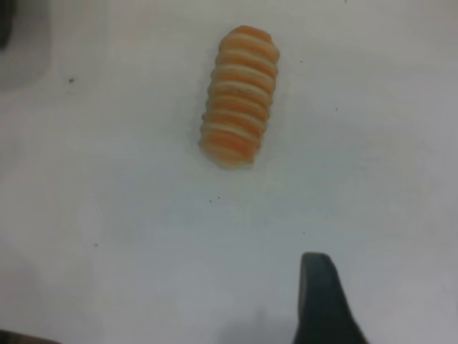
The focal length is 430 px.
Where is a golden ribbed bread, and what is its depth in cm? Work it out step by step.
Pixel: (240, 89)
Edge pixels: (208, 89), (270, 103)
Apparent size = √((270 - 208)² + (103 - 89)²) = 64 px
Actual size ≈ 6.1 cm
Distance from the camera = focal length × actual size / apparent size = 430 × 6.1 / 64 = 41.0 cm
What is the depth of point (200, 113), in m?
0.442
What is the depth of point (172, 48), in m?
0.464
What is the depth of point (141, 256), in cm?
39.4
